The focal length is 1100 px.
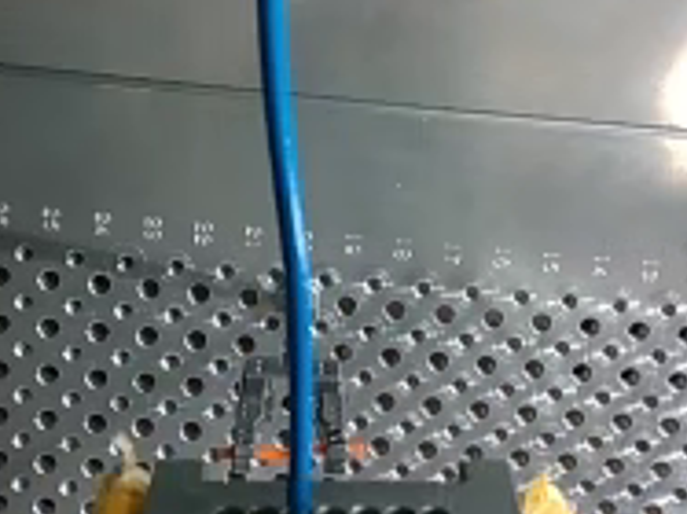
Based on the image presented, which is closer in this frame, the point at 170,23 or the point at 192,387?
the point at 170,23

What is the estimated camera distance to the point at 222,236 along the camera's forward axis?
1.441ft

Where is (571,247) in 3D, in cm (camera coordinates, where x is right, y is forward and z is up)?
(9.1, 44.5, 0.3)

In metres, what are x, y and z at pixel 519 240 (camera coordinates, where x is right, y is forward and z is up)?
(0.070, 0.444, 0.006)

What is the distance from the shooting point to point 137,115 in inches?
16.85

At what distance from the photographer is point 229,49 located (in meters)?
0.424

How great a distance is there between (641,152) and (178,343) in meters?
0.198

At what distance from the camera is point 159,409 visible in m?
0.454

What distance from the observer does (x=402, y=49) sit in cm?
42.6

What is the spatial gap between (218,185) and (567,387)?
0.165m

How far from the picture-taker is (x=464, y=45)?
427 millimetres

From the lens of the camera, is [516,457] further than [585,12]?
Yes

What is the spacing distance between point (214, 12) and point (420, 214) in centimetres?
10.9

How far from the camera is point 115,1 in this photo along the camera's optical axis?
419 mm

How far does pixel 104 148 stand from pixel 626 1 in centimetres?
20.4

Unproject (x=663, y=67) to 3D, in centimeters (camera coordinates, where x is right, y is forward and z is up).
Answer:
(12.1, 43.1, 7.1)

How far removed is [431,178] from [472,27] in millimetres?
58

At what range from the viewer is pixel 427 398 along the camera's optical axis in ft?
1.498

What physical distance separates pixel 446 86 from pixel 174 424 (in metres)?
0.175

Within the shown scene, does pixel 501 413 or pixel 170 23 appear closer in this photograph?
pixel 170 23

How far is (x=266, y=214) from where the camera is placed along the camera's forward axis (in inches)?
17.22
